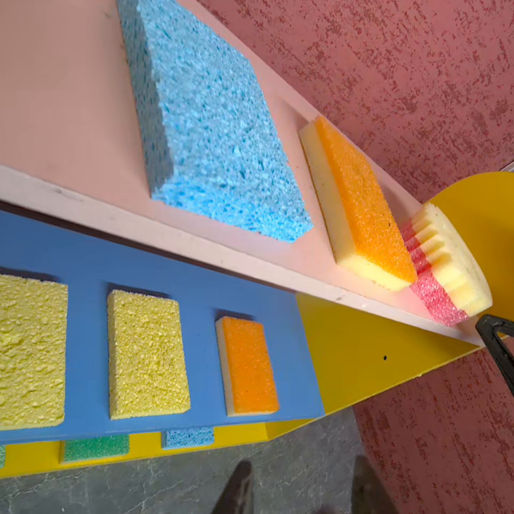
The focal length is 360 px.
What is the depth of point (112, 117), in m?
0.132
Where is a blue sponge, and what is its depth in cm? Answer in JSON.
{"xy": [202, 439], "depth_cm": 51.8}
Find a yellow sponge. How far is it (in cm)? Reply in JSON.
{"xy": [3, 379], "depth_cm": 27.6}
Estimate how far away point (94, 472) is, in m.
0.427
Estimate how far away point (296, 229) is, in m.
0.174
